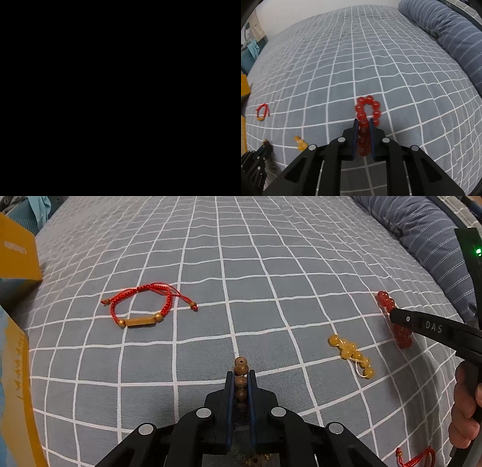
> Find the real distance, not the image one, between pixel <337, 175> and pixel <299, 62>.
32.3 cm
> How far off is pixel <319, 120> from whoever took this picture?
14.2 cm
> Give me the range from the camera to pixel <330, 32>.
35.7 cm
> From the camera, how far is pixel <437, 74>?
17.6 cm
> Distance from camera: which is greater, pixel <337, 175> or pixel <299, 62>?
pixel <299, 62>
> Is pixel <347, 118> nearer to the camera than pixel <364, 83>, or the other way round?
pixel <347, 118>
> I'd like to know the distance between pixel <364, 83> and pixel <347, 118>.
7.2 cm
